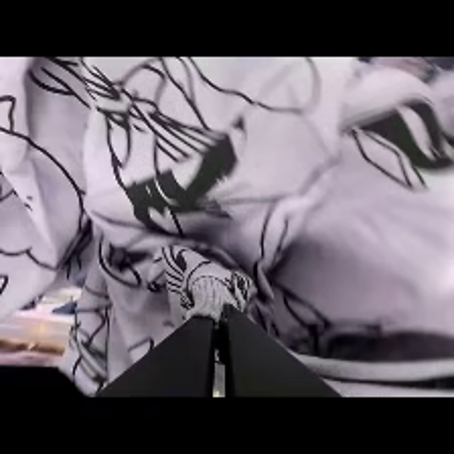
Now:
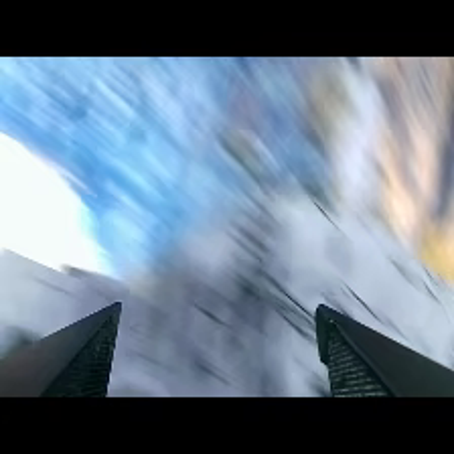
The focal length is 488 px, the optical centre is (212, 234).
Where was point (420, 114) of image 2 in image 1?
out of view
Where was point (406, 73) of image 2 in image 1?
out of view
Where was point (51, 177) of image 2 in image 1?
out of view
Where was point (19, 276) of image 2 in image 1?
out of view
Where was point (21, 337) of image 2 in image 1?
out of view
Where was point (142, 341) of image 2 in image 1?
out of view
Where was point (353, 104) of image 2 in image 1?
out of view
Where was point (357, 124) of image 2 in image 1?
out of view
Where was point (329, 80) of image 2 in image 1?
out of view
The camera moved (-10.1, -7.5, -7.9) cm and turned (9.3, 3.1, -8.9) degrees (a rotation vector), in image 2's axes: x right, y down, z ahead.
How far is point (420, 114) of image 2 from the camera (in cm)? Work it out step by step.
In image 1: out of view, so can't triangulate
Depth ≈ 39.7 cm
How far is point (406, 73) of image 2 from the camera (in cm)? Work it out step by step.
In image 1: out of view, so can't triangulate
Depth ≈ 38.9 cm
